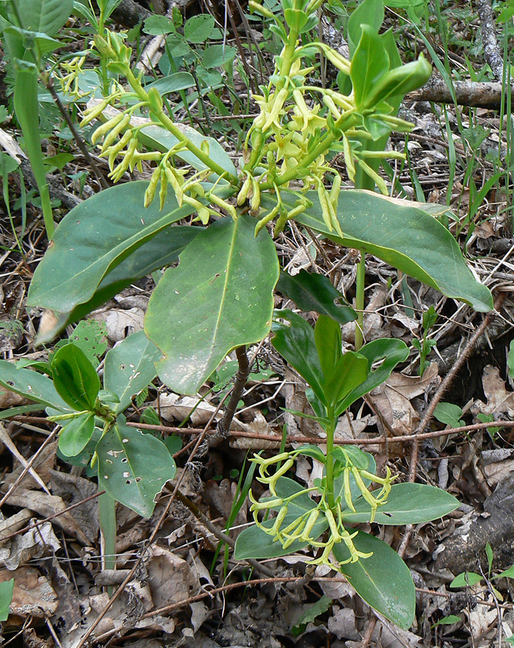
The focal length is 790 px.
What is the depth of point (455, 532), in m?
0.366
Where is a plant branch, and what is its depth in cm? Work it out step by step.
Position in the image: (236, 389)
Endpoints: (223, 435), (245, 347)
Apparent span = √((245 - 223)² + (435 - 347)²) = 91 px
Real span ≈ 3.5 cm
Depth = focal length · real span / apparent span = 790 · 3.5 / 91 = 30.4 cm
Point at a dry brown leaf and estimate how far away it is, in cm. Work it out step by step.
Position in the image: (400, 400)
Endpoints: (383, 424), (431, 362)
Apparent span = √((431 - 383)² + (424 - 362)²) = 78 px
Real span ≈ 4.1 cm
Depth = focal length · real span / apparent span = 790 · 4.1 / 78 = 41.5 cm
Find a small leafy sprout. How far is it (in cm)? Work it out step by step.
Position in the image: (321, 508)
Endpoints: (251, 510), (387, 494)
Apparent span = √((387 - 251)² + (510 - 494)²) = 137 px
Real span ≈ 4.7 cm
Depth = focal length · real span / apparent span = 790 · 4.7 / 137 = 27.1 cm
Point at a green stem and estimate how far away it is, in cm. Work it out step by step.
Position in the image: (362, 266)
Endpoints: (358, 350), (363, 171)
Apparent span = √((363 - 358)² + (350 - 171)²) = 179 px
Real span ≈ 8.8 cm
Depth = focal length · real span / apparent span = 790 · 8.8 / 179 = 38.8 cm
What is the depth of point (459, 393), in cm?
42.0
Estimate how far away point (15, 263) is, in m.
0.439
